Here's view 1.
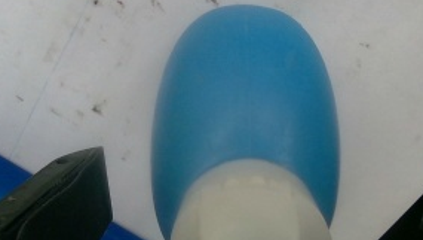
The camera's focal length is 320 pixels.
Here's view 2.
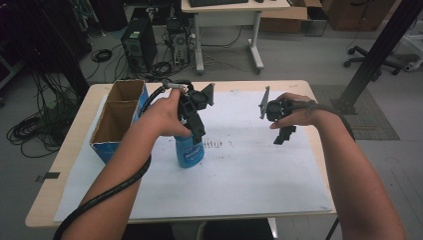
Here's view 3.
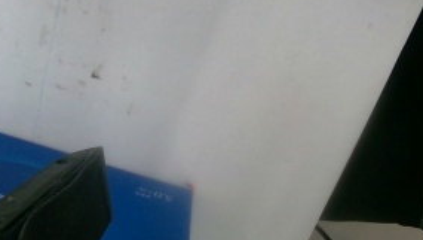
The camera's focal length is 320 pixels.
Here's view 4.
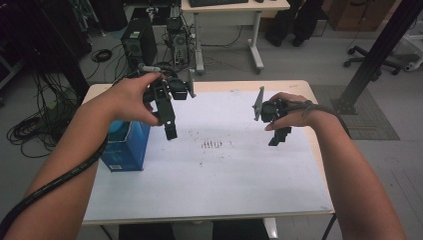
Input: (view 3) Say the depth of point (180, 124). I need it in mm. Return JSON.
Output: {"estimate_mm": 306}
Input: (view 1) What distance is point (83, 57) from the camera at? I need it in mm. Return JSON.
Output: {"estimate_mm": 243}
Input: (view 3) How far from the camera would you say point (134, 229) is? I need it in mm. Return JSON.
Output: {"estimate_mm": 235}
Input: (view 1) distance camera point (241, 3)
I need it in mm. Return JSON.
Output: {"estimate_mm": 226}
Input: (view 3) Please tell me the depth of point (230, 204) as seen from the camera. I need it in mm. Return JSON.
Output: {"estimate_mm": 329}
